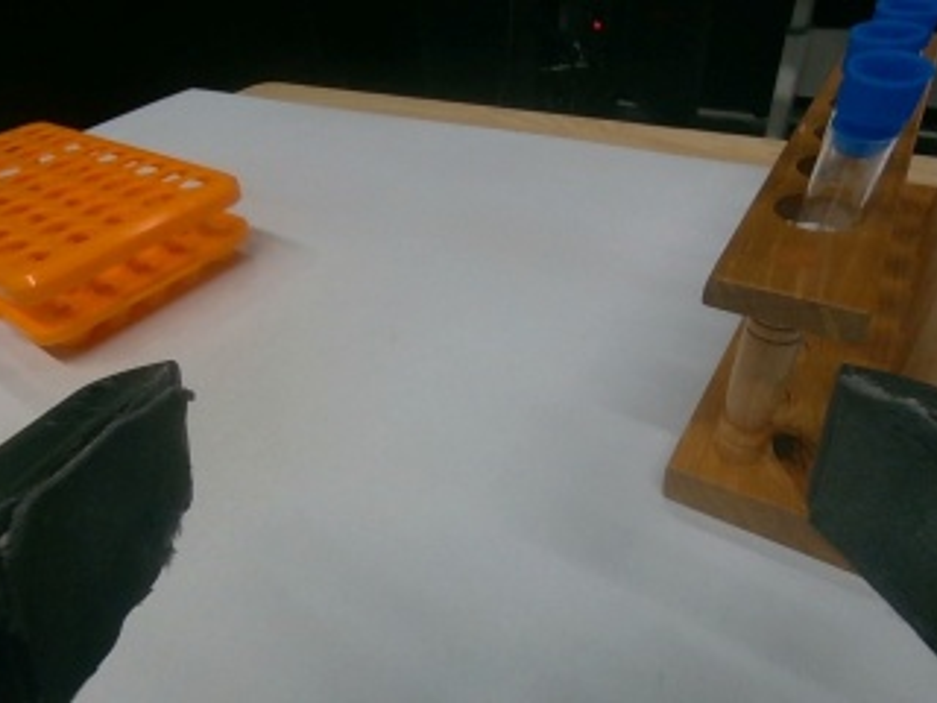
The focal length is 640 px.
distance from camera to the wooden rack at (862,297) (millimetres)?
About 141 mm.
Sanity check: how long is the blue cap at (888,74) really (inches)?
About 0.9 in.
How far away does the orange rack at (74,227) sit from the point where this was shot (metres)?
About 0.310 m.
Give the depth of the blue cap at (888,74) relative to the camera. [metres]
About 0.144 m.
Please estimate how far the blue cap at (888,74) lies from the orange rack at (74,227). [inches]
About 12.8 in.
